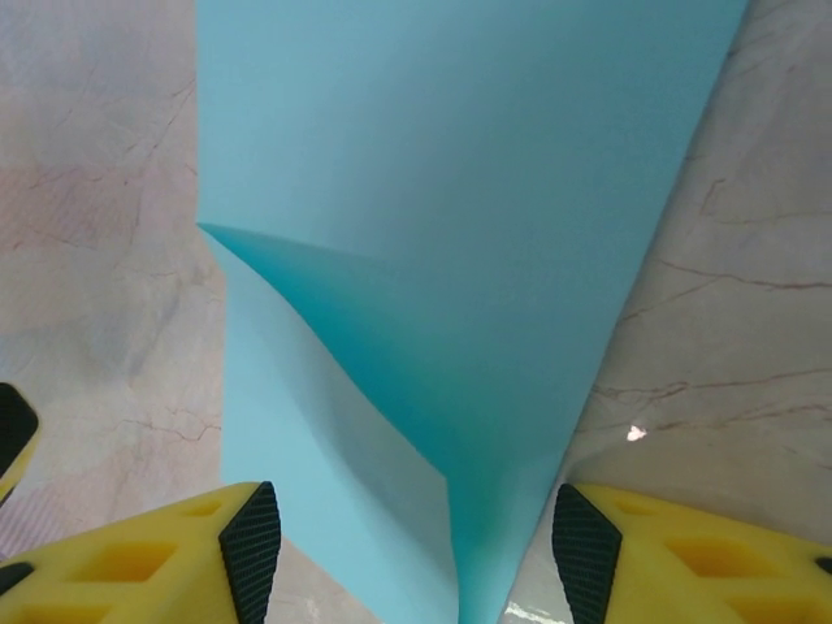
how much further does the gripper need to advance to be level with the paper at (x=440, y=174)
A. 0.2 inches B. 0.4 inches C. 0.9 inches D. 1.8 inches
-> C
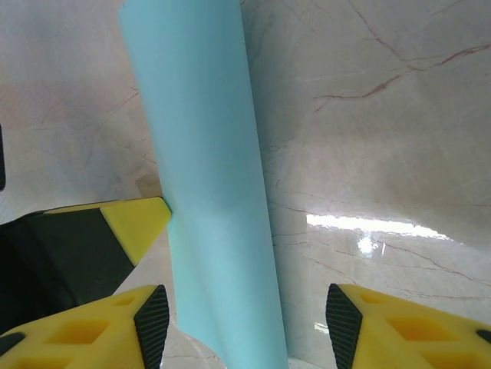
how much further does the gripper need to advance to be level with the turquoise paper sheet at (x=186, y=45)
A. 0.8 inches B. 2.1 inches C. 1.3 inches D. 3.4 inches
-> B
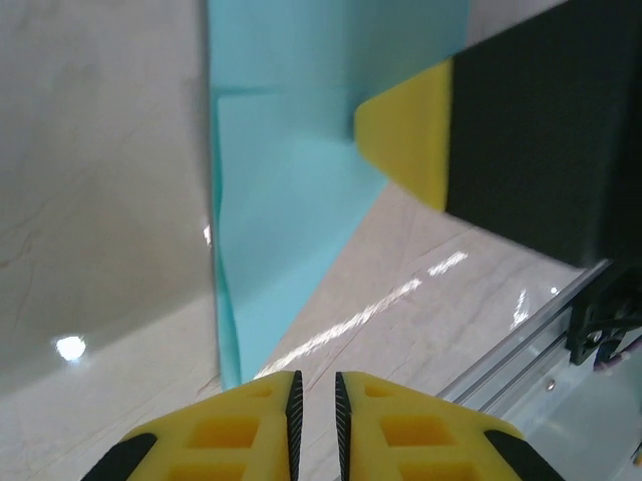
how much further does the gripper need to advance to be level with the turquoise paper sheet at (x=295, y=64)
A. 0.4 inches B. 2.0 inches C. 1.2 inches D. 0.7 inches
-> B
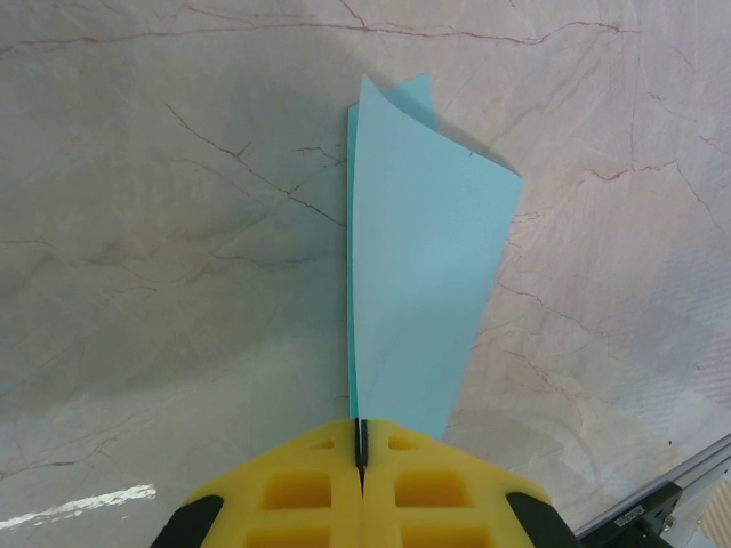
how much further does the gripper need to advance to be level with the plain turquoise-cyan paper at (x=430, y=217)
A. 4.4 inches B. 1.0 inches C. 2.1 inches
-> C
